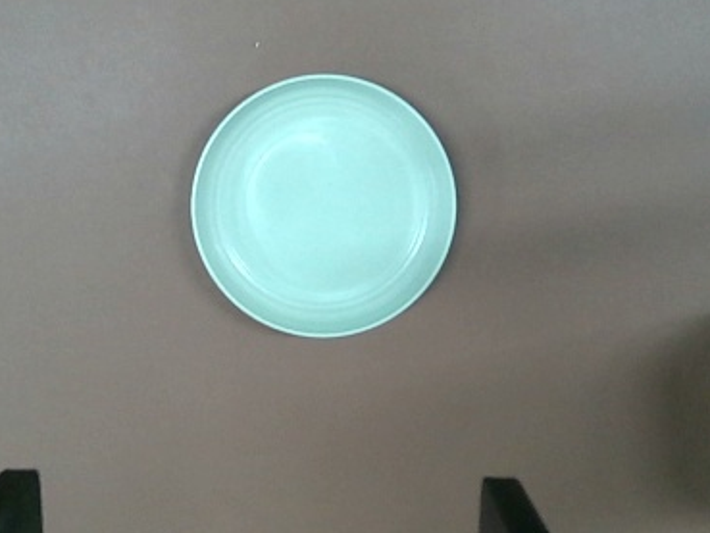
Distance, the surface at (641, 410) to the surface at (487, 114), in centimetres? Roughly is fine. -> ~26 centimetres
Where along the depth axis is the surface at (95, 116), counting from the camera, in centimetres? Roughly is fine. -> ~53 centimetres
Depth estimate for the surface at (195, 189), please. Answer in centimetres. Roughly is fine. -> ~53 centimetres
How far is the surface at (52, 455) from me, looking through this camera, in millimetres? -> ~587 millimetres
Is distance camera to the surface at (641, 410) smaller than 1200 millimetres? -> Yes
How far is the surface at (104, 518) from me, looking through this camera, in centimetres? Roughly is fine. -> ~59 centimetres
